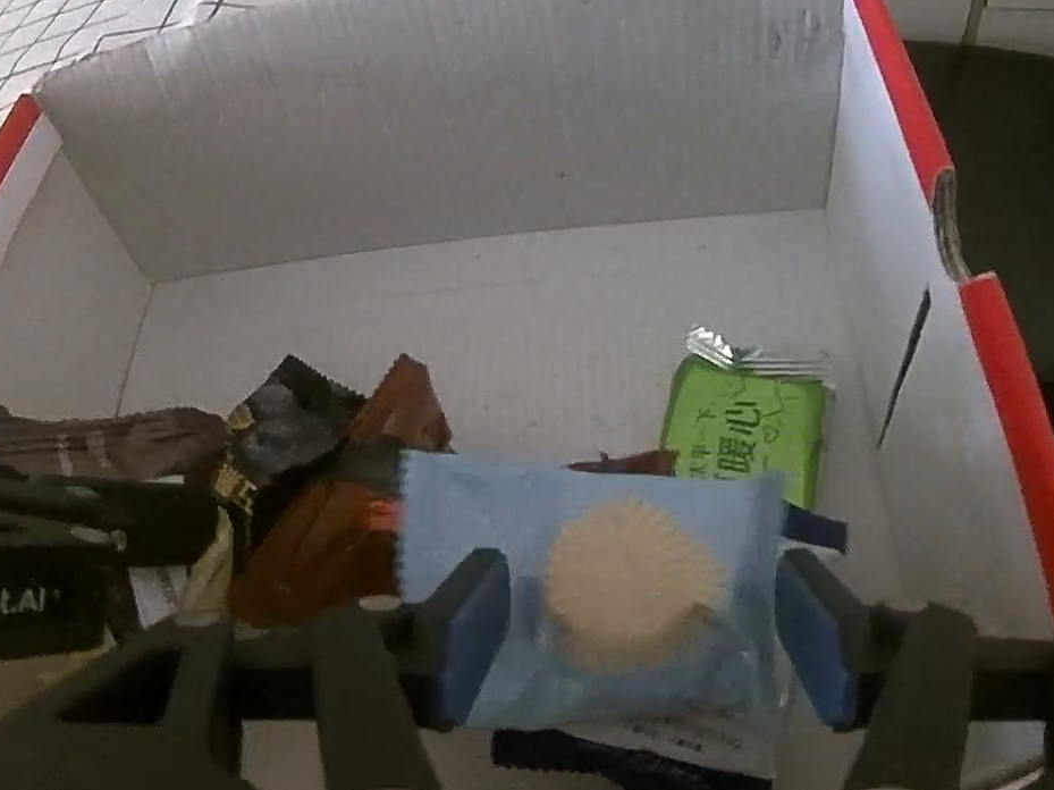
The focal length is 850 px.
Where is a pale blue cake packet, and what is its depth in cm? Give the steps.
Pixel: (464, 503)
Endpoints: (586, 722), (592, 475)
Size in pixels = √((592 - 586)² + (722 - 475)²) = 247 px
Real size ≈ 4.4 cm
Distance from the camera = focal length × real size / size in pixels = 850 × 4.4 / 247 = 15.1 cm
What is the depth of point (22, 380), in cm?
21.8
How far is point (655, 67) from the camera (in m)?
0.25
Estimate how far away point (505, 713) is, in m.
0.14
